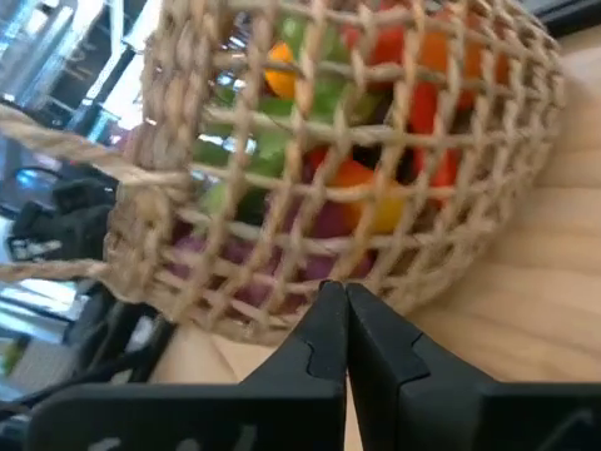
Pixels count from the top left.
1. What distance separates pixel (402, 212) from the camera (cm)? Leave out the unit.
19.5
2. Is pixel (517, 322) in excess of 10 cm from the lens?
yes
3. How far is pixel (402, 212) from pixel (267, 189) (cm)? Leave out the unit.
6.6
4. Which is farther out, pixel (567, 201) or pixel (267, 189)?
pixel (567, 201)
